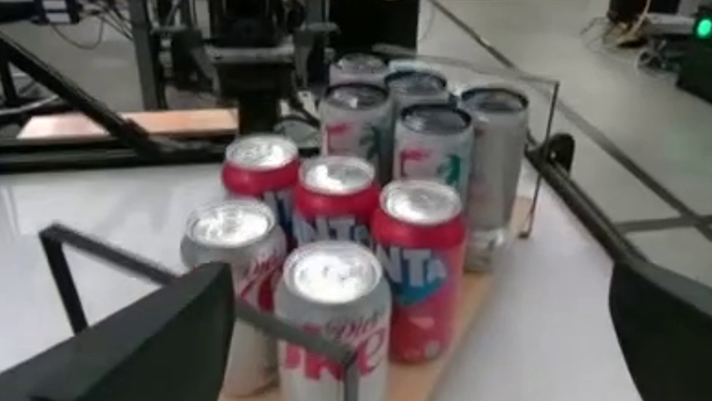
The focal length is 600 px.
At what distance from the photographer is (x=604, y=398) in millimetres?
459

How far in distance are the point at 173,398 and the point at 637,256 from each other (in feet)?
2.02

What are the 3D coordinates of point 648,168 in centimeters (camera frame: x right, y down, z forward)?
(143.1, -15.7, 289.2)

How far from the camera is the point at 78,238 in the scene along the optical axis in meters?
0.33

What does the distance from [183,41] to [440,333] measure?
1.183ft

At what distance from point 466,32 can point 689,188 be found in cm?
241.7

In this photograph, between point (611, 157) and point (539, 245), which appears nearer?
point (539, 245)

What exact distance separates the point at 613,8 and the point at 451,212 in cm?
525.7

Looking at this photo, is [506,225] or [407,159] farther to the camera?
[506,225]

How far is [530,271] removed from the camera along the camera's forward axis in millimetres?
596

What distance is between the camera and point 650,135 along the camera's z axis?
10.541 ft

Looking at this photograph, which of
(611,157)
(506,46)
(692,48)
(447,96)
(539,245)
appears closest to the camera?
(447,96)

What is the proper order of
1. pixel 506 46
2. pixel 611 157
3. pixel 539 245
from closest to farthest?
pixel 539 245
pixel 611 157
pixel 506 46

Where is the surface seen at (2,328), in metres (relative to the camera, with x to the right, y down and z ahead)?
(-0.308, 0.112, 0.525)

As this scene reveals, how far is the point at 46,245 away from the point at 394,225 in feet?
0.67

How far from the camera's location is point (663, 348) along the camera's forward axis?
92 mm

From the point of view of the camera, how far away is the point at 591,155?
118.67 inches

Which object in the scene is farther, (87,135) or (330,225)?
(87,135)

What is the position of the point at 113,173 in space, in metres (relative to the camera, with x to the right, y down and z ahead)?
(-0.310, -0.034, 0.771)

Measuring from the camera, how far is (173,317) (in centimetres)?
8.3

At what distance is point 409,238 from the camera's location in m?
0.38

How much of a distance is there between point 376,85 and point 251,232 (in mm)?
190

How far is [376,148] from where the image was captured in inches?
18.63
